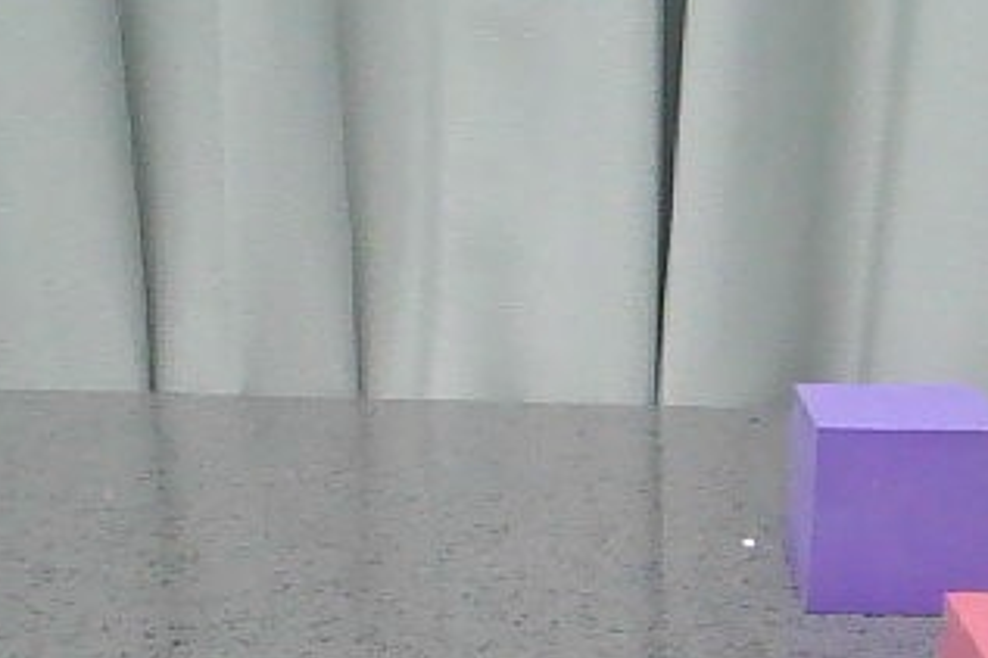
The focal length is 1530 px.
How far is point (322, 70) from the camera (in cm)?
67.3
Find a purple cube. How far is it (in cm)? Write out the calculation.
Location: (902, 472)
Endpoints: (902, 385), (902, 612)
Span in the image = 612 - 385 = 227 px
Actual span ≈ 7.3 cm
Distance = focal length × actual span / span in the image = 1530 × 7.3 / 227 = 49.2 cm
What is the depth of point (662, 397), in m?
0.718
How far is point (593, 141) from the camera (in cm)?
68.2
